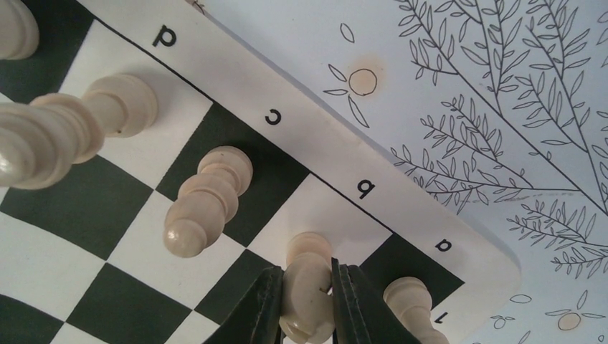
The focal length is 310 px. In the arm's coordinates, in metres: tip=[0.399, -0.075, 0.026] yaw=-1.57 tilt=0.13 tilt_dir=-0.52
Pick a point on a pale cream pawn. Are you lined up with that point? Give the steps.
Pale cream pawn: at (56, 129)
Going straight down, the gripper lands at: (311, 284)
Offset right in the image ≈ -0.045 m
Offset up in the image ≈ 0.054 m
Image right, in the arm's axes = (cos(yaw), sin(yaw)) = (cos(-1.57), sin(-1.57)) = (0.001, -1.000)
Image up, in the arm's axes = (-sin(yaw), cos(yaw)) = (1.000, 0.001)
Move = offset right × image right + offset up × image up = -0.045 × (0.001, -1.000) + 0.054 × (1.000, 0.001) = (0.054, 0.045) m
Target = tip + move = (0.399, -0.075) + (0.054, 0.045) = (0.453, -0.030) m
Distance to move = √(0.054² + 0.045²) = 0.070 m
Lined up (within 0.02 m)? 0.070 ≥ 0.02, so no
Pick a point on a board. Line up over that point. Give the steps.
Board: at (97, 288)
Going straight down, the gripper lands at: (311, 284)
Offset right in the image ≈ -0.080 m
Offset up in the image ≈ -0.015 m
Image right, in the arm's axes = (cos(yaw), sin(yaw)) = (cos(-1.57), sin(-1.57)) = (0.001, -1.000)
Image up, in the arm's axes = (-sin(yaw), cos(yaw)) = (1.000, 0.001)
Move = offset right × image right + offset up × image up = -0.080 × (0.001, -1.000) + (-0.015) × (1.000, 0.001) = (-0.015, 0.080) m
Target = tip + move = (0.399, -0.075) + (-0.015, 0.080) = (0.384, 0.005) m
Distance to move = √((-0.015)² + 0.080²) = 0.081 m
Lined up already (within 0.02 m)? 0.081 ≥ 0.02, so no
